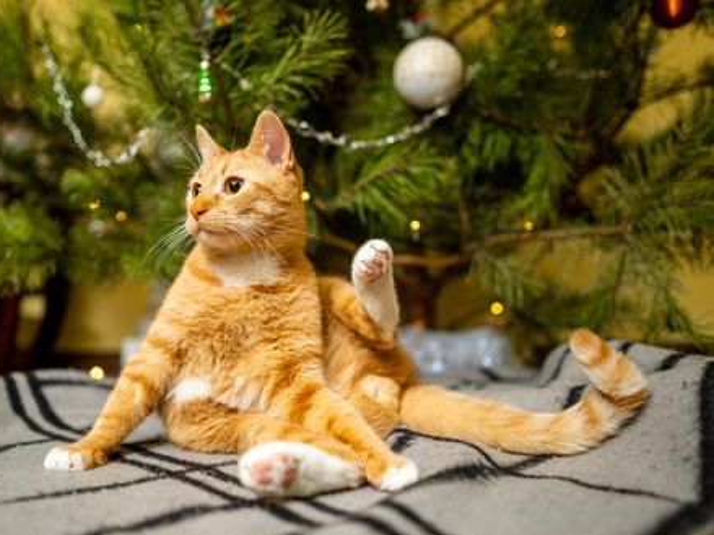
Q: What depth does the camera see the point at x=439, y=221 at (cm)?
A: About 94.4 centimeters
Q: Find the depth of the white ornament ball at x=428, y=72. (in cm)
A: About 76.2 centimeters
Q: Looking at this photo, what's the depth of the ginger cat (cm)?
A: About 63.8 centimeters
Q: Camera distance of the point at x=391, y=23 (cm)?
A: About 94.7 centimeters
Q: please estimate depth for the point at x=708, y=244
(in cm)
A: About 78.5 centimeters
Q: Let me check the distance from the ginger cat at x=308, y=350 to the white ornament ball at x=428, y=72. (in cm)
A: About 33.8 centimeters
